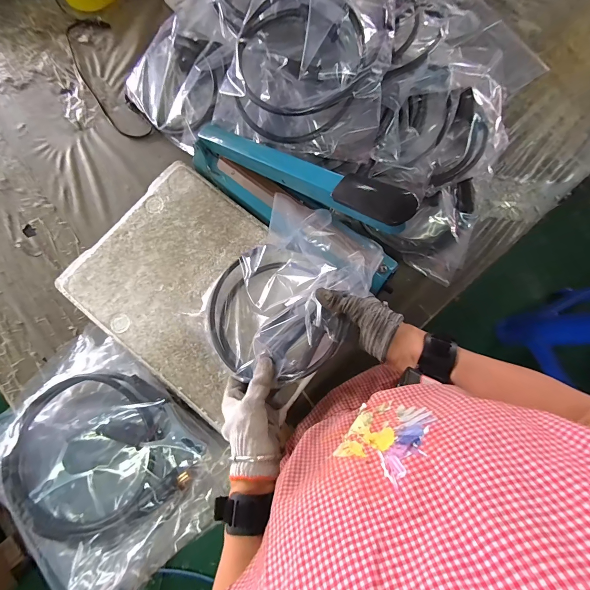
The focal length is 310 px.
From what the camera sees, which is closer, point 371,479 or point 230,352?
point 371,479

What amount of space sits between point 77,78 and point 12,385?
604 mm

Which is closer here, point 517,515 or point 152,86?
point 517,515

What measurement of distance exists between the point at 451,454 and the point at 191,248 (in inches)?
17.06

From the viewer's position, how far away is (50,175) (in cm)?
58.3

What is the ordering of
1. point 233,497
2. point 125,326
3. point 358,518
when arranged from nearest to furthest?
point 358,518 < point 233,497 < point 125,326

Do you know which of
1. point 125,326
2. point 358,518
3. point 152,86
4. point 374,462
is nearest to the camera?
point 358,518

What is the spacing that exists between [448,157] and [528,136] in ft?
0.772

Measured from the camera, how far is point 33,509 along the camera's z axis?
406 millimetres

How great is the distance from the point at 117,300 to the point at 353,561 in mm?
449

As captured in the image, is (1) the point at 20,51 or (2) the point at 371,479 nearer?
(2) the point at 371,479

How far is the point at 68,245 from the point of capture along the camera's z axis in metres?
0.559

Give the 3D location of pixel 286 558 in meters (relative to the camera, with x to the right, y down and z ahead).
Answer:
(-0.006, 0.174, 0.203)

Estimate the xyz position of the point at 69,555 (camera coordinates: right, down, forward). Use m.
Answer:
(-0.293, 0.339, 0.401)

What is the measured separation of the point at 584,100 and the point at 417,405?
80.5 centimetres

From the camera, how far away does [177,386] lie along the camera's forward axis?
449mm

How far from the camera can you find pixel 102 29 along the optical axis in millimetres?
648

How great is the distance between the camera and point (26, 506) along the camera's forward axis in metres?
0.406

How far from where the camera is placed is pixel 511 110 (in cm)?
62.7

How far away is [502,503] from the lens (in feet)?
0.565

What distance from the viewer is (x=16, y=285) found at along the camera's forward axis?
1.775ft

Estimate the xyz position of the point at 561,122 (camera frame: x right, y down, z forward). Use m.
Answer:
(0.540, -0.348, 0.624)

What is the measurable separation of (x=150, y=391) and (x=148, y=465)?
3.80 inches
